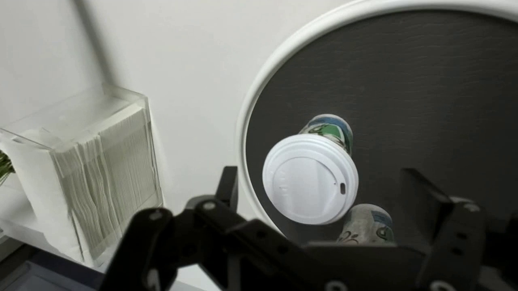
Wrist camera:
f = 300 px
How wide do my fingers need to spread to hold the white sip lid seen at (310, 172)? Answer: roughly 8.8 centimetres
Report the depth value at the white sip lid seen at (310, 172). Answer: Roughly 26.6 centimetres from the viewpoint.
